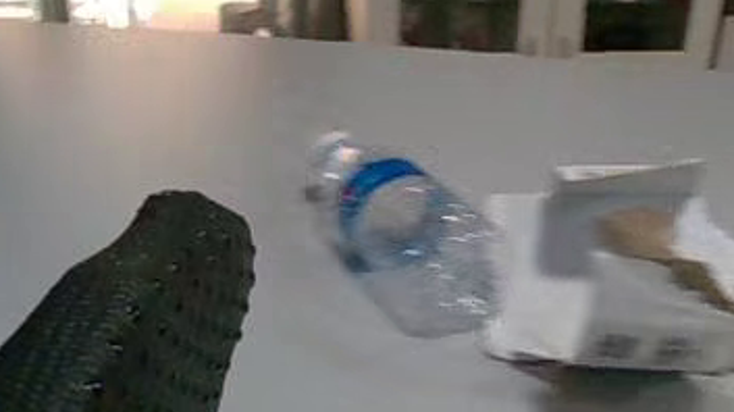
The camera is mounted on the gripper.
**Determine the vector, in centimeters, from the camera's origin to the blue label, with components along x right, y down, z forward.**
-4.4, 0.2, 40.0

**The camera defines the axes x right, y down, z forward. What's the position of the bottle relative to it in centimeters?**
-2.3, 4.1, 41.7

